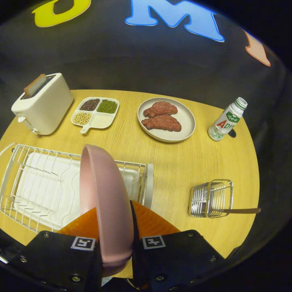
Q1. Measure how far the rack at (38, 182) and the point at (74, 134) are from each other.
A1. Somewhere around 21 cm.

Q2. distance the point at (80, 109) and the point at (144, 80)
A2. About 29 cm apart.

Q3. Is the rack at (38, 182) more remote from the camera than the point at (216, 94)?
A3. Nope.

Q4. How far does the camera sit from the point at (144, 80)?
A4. 49 cm.

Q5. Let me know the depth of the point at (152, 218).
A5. It's about 10 cm away.

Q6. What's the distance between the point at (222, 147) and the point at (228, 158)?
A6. 5 cm

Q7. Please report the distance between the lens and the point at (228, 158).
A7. Close to 39 cm.

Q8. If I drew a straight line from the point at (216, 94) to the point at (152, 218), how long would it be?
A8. roughly 62 cm

